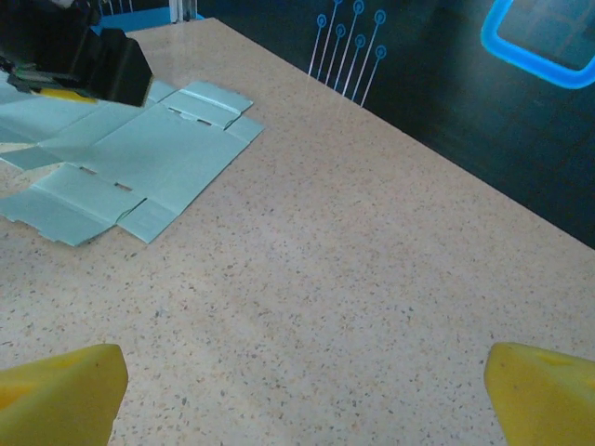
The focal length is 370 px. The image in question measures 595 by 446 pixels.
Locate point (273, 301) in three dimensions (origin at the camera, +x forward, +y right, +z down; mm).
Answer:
(317, -22, 65)

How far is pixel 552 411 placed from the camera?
71 millimetres

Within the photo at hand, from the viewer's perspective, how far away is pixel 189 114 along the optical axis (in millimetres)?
471

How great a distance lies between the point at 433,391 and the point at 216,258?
21.6 centimetres

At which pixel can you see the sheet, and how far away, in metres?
[131,158], 0.400 metres

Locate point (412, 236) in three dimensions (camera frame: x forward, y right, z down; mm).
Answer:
(399, 124, 11)

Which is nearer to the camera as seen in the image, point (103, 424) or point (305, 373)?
point (103, 424)

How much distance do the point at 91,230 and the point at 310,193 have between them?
22.3 centimetres

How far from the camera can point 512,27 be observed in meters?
0.394

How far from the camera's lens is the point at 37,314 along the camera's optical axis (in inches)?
10.74

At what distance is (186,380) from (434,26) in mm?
474

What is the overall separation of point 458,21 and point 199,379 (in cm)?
46.9

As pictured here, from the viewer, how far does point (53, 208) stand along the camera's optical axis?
337 mm

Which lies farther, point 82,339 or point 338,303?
point 338,303

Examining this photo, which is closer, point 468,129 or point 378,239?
point 378,239

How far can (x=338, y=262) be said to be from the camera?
0.357m

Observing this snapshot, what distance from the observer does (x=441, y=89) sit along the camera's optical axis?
1.562ft

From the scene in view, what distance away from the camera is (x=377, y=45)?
50.5 centimetres
